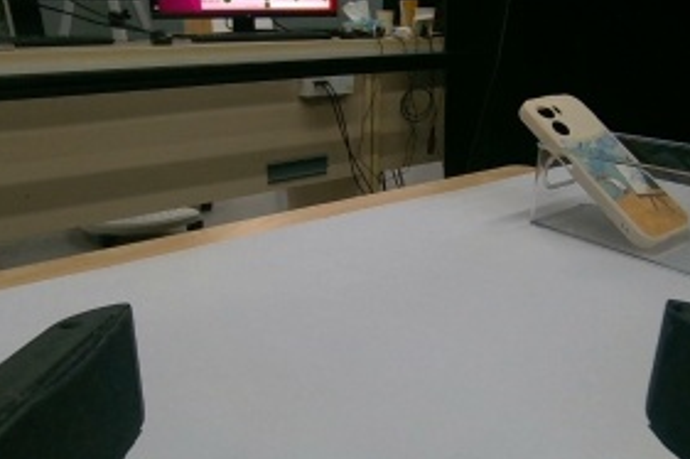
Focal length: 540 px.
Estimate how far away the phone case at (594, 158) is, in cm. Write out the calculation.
True size ≈ 16.7 cm
Edges: (539, 99), (670, 239)
Size in the image = √((670 - 539)² + (239 - 99)²) = 192 px
Distance from the camera = focal length × true size / size in the image = 540 × 16.7 / 192 = 47.0 cm
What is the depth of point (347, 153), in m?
1.735
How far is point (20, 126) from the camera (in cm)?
123.3
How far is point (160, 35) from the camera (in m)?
1.417
